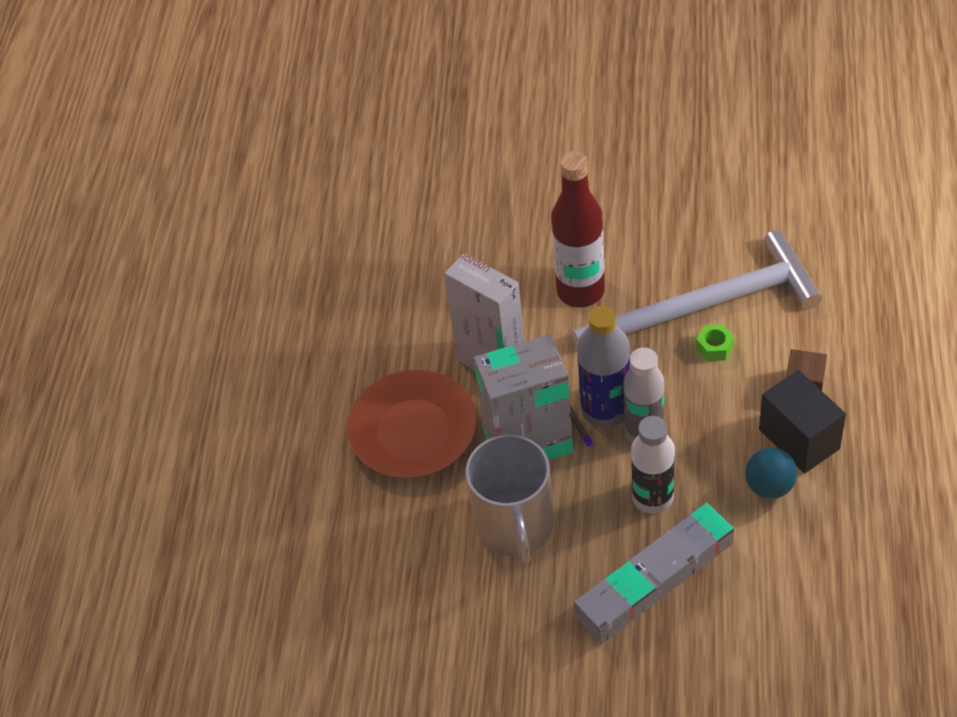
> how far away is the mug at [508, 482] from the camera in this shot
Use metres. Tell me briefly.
The mug at [508, 482] sits 1.90 m from the camera.
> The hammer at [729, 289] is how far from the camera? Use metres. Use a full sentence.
Relative to the camera, the hammer at [729, 289] sits at a depth of 2.03 m.
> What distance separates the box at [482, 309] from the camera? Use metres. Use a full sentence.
The photo places the box at [482, 309] at a depth of 1.89 m.
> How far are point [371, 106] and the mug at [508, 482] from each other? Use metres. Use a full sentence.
Point [371, 106] and the mug at [508, 482] sit about 0.65 m from each other.
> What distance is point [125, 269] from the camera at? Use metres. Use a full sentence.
From the viewpoint of this photo, point [125, 269] is 2.16 m away.
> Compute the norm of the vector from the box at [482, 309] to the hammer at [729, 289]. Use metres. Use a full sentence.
distance from the box at [482, 309] to the hammer at [729, 289] is roughly 0.33 m
